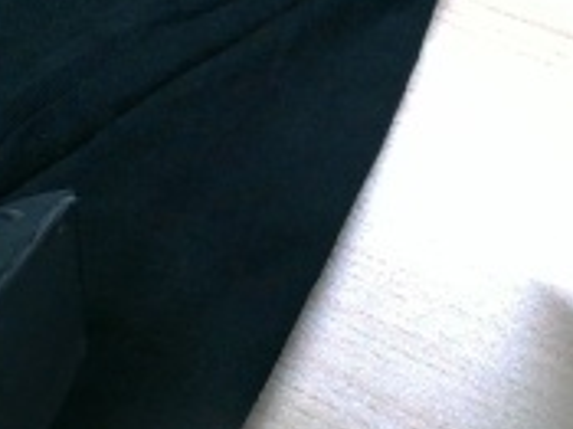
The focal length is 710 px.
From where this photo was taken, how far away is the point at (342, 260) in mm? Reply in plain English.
The depth of the point at (342, 260) is 111 mm.
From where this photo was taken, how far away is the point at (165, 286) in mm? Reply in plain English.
The depth of the point at (165, 286) is 105 mm.
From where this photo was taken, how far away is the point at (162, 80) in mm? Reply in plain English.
The depth of the point at (162, 80) is 121 mm.
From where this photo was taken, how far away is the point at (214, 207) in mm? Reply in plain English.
The depth of the point at (214, 207) is 111 mm.
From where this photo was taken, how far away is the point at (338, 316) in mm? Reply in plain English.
The depth of the point at (338, 316) is 106 mm.
